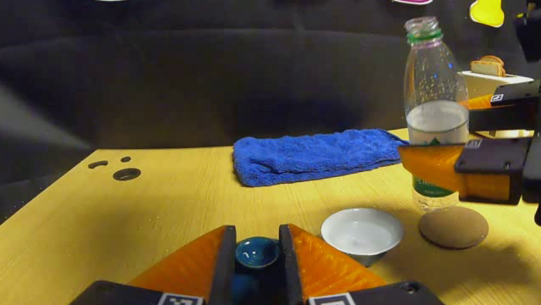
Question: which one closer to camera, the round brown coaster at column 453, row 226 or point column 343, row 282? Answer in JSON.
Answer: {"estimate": "point column 343, row 282"}

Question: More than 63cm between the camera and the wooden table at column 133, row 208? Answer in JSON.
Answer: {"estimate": false}

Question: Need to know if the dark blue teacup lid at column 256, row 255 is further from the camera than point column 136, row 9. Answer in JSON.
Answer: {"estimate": false}

